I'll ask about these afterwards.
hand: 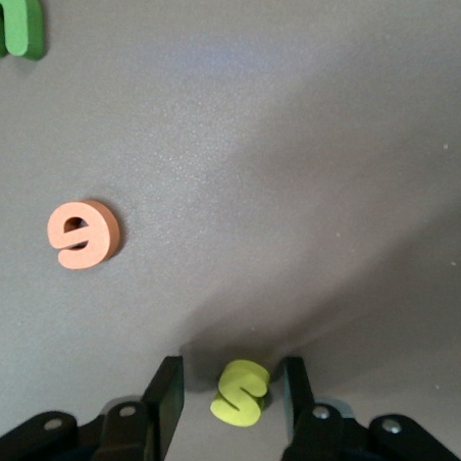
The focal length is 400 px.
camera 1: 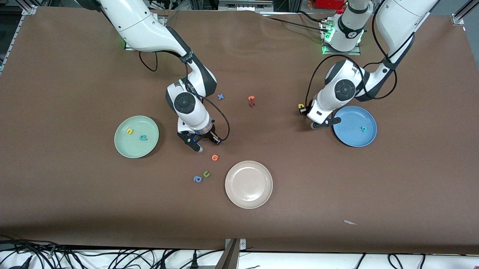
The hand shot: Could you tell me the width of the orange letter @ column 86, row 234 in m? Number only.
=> 0.027
